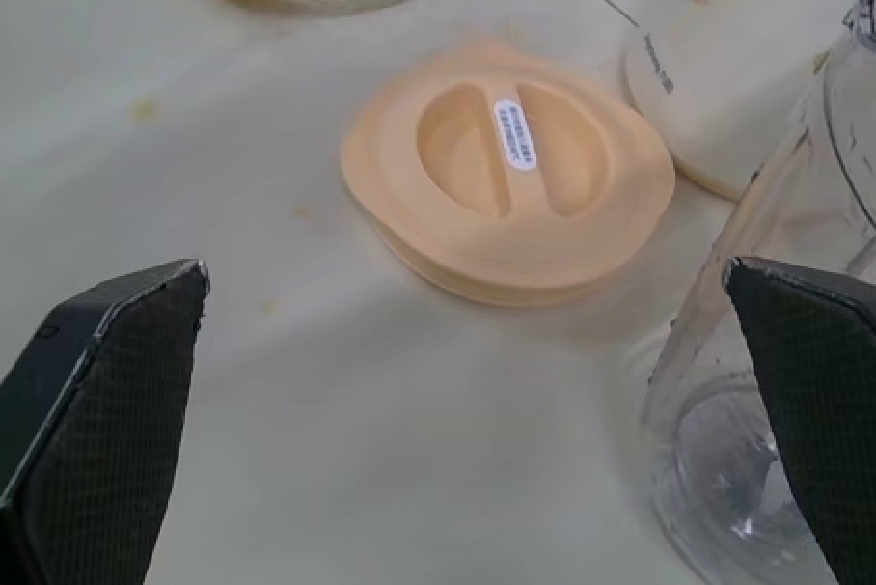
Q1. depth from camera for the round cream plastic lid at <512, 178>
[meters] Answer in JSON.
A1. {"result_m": 0.303}

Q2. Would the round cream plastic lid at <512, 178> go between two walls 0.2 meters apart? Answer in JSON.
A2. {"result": true}

